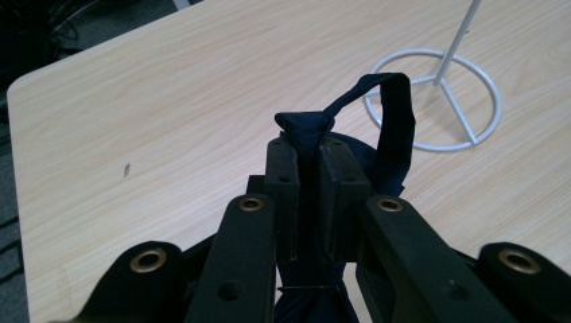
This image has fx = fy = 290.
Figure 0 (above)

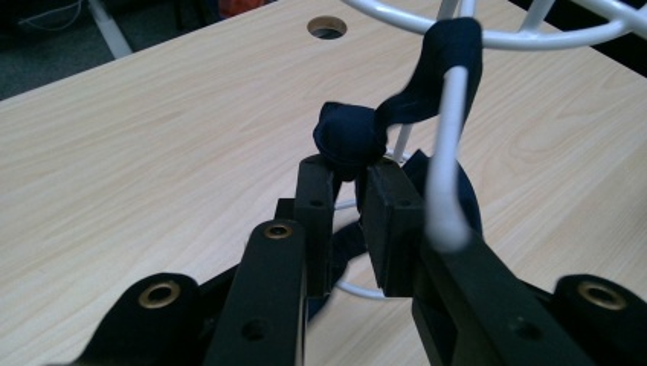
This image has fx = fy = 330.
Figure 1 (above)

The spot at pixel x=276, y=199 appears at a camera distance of 11 inches.
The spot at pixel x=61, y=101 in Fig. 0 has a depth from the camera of 14 inches.
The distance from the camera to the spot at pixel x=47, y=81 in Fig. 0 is 15 inches.
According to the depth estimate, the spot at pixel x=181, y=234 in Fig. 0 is 10 inches from the camera.
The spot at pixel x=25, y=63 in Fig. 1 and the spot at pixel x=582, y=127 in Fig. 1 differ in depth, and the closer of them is the spot at pixel x=582, y=127 in Fig. 1.
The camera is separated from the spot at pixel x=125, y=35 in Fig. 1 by 54 inches.
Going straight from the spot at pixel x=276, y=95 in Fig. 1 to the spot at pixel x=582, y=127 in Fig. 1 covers 13 inches.
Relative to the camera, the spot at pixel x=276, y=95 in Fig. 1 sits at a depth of 14 inches.
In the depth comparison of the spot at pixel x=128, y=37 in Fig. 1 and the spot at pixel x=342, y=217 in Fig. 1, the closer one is the spot at pixel x=342, y=217 in Fig. 1.
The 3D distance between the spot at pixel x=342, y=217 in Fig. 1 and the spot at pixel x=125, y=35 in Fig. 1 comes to 60 inches.
